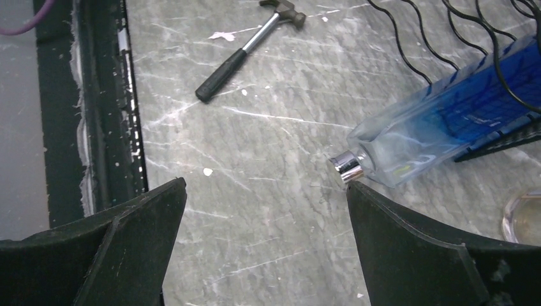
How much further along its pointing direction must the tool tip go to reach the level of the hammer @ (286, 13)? 10.8 inches
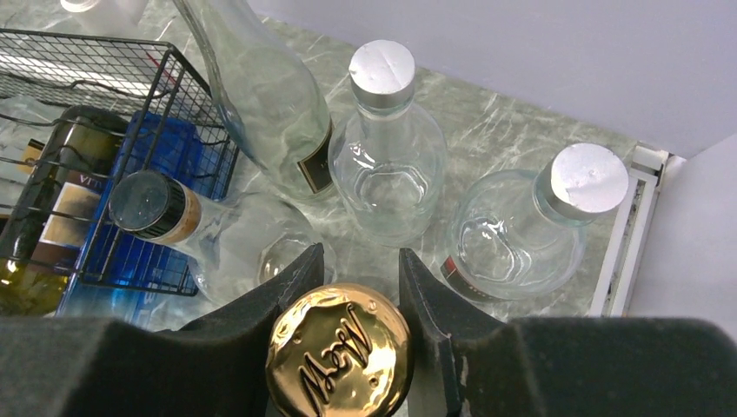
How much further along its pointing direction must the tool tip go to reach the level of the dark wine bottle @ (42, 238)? 4.5 inches
